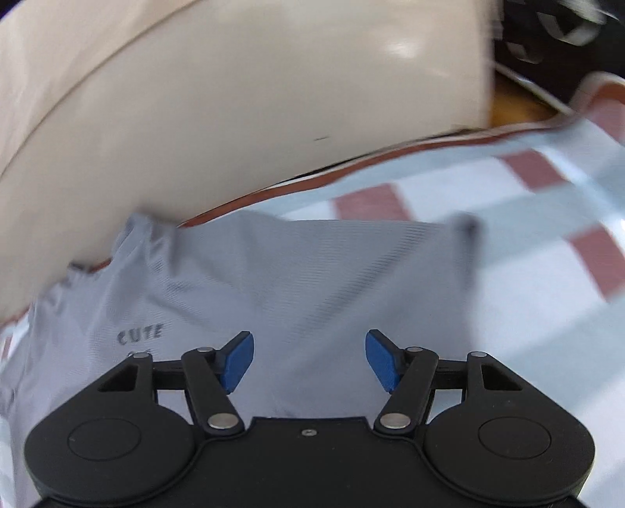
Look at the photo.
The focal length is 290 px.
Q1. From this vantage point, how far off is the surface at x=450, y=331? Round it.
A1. It's 19 cm away.

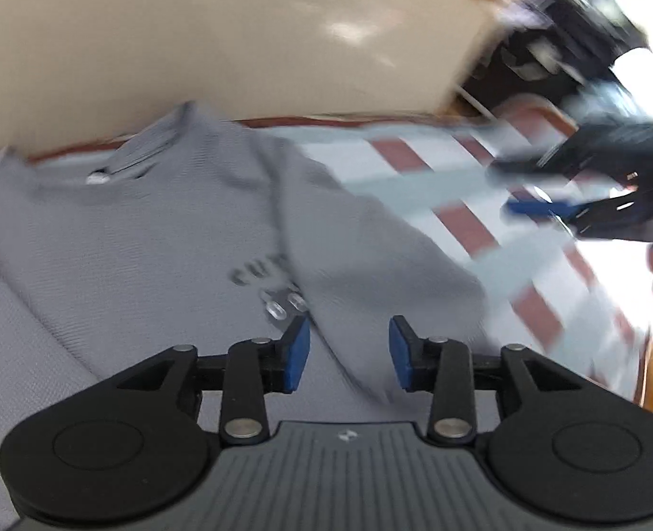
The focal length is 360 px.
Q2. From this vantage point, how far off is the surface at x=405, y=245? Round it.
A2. It's 29 cm away.

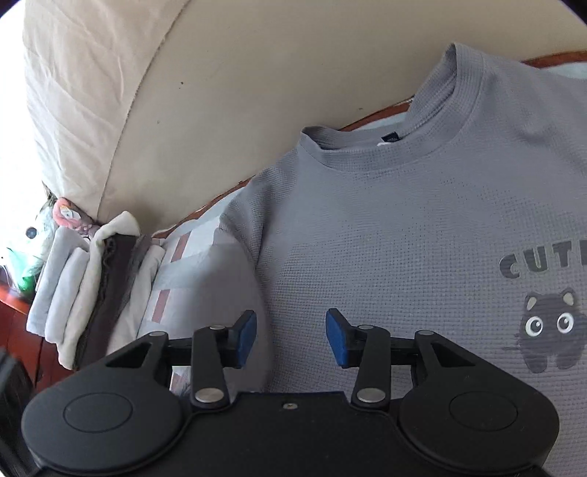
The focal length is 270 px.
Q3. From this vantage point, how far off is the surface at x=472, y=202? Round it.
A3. It's 14 cm away.

